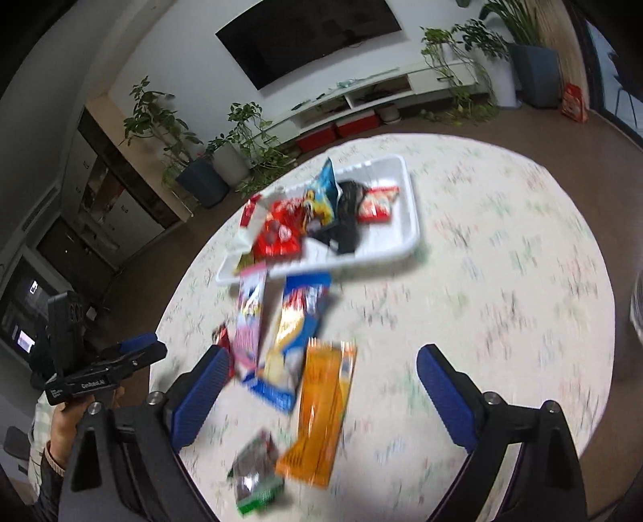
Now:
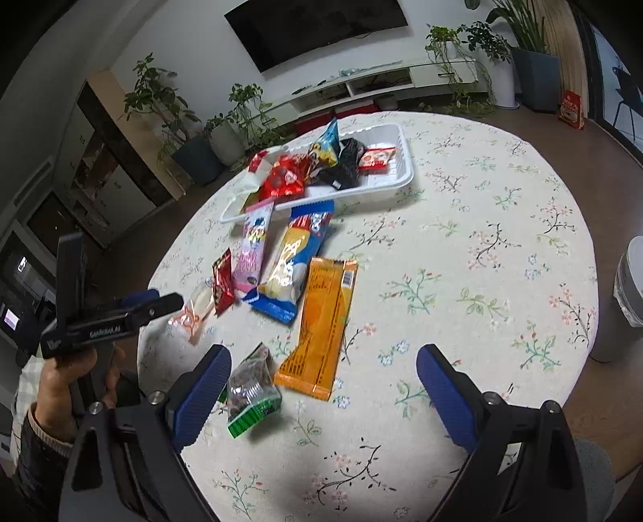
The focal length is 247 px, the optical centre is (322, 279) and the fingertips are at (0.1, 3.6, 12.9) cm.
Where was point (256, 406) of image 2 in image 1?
[259, 496]
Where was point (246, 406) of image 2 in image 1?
[250, 494]
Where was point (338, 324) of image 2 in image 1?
[335, 421]
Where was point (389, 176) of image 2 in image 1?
[393, 229]
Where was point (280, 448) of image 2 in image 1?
out of view
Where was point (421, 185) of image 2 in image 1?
[428, 240]
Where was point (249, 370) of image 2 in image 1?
[251, 457]
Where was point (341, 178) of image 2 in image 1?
[339, 235]
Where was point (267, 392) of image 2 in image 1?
[270, 479]
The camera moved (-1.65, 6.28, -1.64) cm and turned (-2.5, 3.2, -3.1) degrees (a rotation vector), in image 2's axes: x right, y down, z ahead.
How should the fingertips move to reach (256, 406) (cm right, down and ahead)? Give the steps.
Same point in image 1: (259, 496)
Lens distortion: too large to triangulate
Depth ≈ 13.9 cm
Right of the camera ≈ -4.2 cm
Down from the camera ≈ 8.1 cm
From the fingertips = (right, down, depth) − fingertips = (-4.2, 8.1, 13.9) − (0.1, 3.6, 12.9) = (-4.3, 4.5, 1.0) cm
Between the fingers? no
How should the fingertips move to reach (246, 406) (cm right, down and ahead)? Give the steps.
Same point in image 1: (250, 494)
Lens distortion: too large to triangulate
Depth ≈ 13.9 cm
Right of the camera ≈ -4.9 cm
Down from the camera ≈ 8.3 cm
From the fingertips = (right, down, depth) − fingertips = (-4.9, 8.3, 13.9) − (0.1, 3.6, 12.9) = (-5.0, 4.7, 1.0) cm
Between the fingers? no
